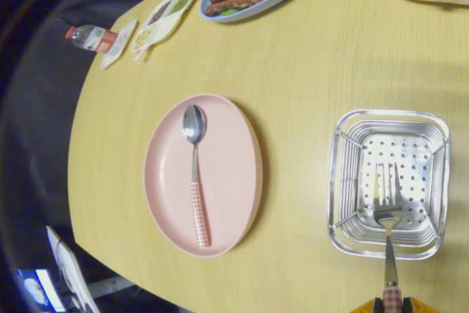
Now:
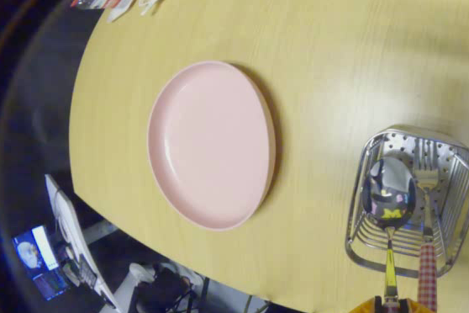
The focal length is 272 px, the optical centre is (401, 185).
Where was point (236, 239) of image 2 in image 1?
[231, 270]
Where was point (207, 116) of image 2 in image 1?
[200, 149]
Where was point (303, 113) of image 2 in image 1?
[287, 137]
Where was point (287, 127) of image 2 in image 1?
[273, 153]
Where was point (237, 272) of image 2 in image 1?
[234, 303]
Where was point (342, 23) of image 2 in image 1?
[315, 56]
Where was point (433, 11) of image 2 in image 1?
[390, 36]
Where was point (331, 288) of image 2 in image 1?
out of view
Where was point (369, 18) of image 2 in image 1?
[337, 49]
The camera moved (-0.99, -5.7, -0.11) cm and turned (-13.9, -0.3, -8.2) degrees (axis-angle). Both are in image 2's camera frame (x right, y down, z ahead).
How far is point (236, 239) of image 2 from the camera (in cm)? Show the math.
In image 1: (231, 270)
Lens distortion: too large to triangulate
Estimated depth ≈ 29.1 cm
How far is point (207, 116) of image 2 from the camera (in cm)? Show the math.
In image 1: (200, 149)
Lens distortion: too large to triangulate
Estimated depth ≈ 24.3 cm
